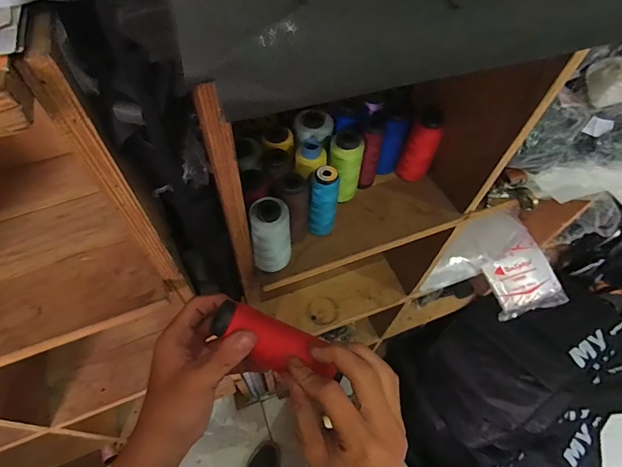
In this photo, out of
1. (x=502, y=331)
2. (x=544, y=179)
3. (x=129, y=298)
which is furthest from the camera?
(x=502, y=331)

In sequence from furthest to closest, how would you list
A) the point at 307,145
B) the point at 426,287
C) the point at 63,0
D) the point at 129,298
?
the point at 426,287
the point at 307,145
the point at 129,298
the point at 63,0

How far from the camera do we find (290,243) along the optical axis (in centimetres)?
47.2

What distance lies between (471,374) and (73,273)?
3.152 feet

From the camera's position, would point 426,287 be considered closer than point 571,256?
Yes

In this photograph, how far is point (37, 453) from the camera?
837mm

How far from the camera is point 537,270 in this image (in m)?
0.853

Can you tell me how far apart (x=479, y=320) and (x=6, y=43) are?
1.084 meters

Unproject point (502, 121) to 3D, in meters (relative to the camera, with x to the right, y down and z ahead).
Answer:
(0.222, -0.131, 0.443)

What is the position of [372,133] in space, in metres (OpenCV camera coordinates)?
(0.082, -0.136, 0.493)

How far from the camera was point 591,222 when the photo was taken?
825 mm

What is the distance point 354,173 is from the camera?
1.674ft

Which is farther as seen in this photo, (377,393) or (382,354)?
(382,354)

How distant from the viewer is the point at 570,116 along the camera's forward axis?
510 millimetres

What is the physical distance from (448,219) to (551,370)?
2.017 ft

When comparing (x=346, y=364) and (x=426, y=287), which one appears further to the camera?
(x=426, y=287)

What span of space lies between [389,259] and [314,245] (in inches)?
13.39

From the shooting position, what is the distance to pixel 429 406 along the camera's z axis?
1080 millimetres

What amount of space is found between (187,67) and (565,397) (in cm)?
107.8

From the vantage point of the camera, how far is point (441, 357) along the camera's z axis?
40.55 inches

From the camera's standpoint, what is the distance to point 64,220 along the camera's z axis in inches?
18.01

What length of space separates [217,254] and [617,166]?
24.34 inches

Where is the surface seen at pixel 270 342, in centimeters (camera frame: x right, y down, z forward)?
(-3.3, 8.5, 27.2)
